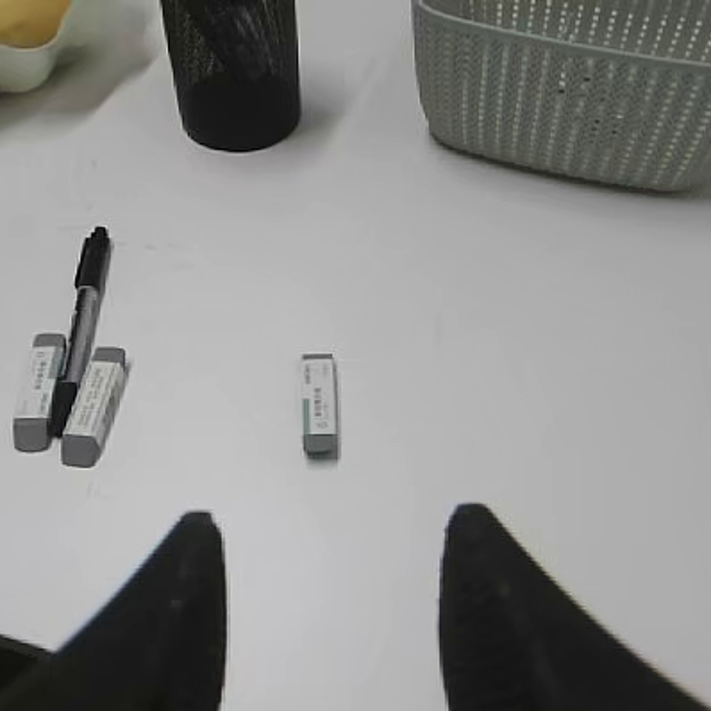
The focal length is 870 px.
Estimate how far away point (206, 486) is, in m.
0.375
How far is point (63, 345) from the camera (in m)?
0.412
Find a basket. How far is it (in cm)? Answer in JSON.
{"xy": [631, 93], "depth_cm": 42.8}
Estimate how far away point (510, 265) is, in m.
0.456
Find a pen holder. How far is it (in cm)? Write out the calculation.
Location: (233, 49)
Opposite edges: (174, 75), (297, 75)
Size in pixels = 297 - 174 = 123 px
Physical size ≈ 6.9 cm
Depth = focal length · physical size / size in pixels = 870 · 6.9 / 123 = 48.8 cm
